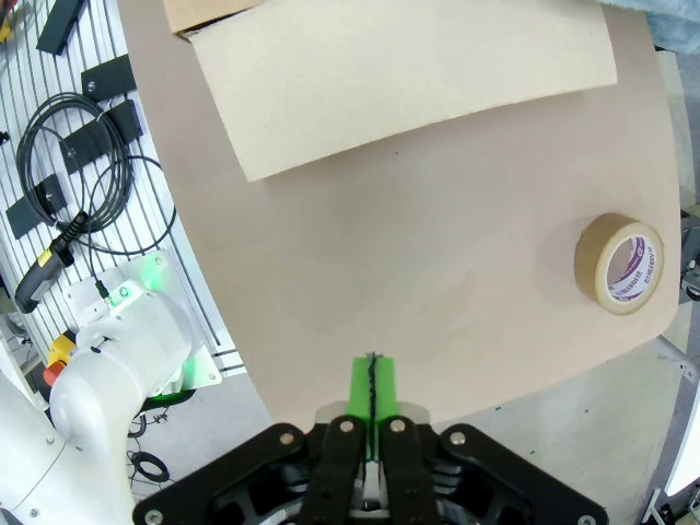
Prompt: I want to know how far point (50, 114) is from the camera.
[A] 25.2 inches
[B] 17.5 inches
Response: B

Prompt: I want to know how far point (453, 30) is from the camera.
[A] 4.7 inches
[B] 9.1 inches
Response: B

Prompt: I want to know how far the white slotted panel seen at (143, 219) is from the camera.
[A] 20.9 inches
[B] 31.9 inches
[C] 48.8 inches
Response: A

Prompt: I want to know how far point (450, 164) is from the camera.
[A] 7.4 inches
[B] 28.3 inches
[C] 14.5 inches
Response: C

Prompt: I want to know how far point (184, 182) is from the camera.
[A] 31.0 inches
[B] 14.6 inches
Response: B

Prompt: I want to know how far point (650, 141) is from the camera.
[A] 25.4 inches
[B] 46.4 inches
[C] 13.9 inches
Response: C

